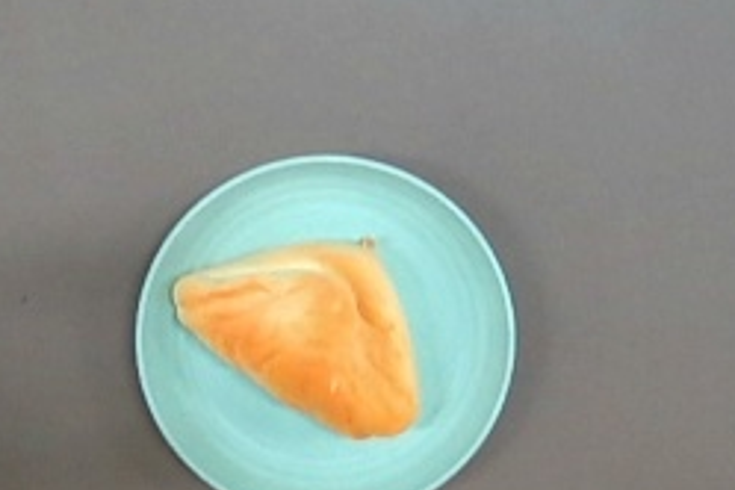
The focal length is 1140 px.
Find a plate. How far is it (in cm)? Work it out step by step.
Location: (275, 459)
Opposite edges: (137, 339), (515, 339)
Size in pixels = 515 - 137 = 378 px
Physical size ≈ 20.3 cm
Distance = focal length × physical size / size in pixels = 1140 × 20.3 / 378 = 61.2 cm
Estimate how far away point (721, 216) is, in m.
0.61
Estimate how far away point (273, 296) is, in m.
0.58
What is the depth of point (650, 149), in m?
0.60
